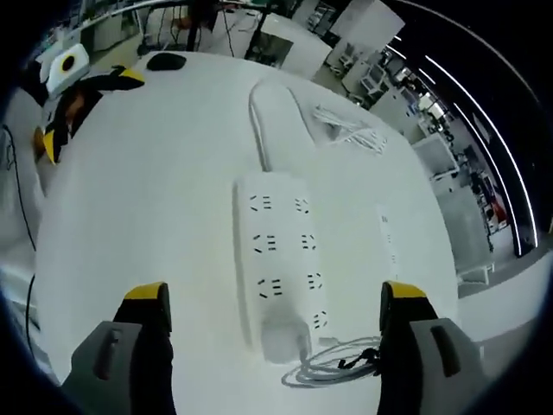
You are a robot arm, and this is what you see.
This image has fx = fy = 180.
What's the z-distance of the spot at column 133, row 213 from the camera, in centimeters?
16.6 cm.
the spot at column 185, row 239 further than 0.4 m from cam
No.
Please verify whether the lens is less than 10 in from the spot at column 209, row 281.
Yes.
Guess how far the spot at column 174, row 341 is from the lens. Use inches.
5.1 in.
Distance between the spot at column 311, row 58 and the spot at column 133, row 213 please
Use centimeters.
212.9 cm.
